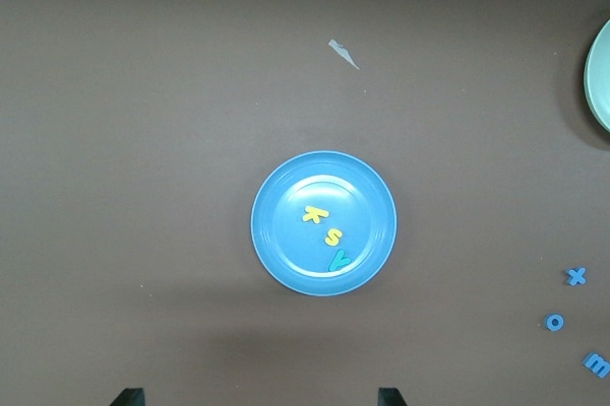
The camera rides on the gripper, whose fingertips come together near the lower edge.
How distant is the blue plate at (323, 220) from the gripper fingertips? Around 405 mm to the blue plate at (323, 220).
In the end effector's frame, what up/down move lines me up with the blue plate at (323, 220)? Go 66 mm up.
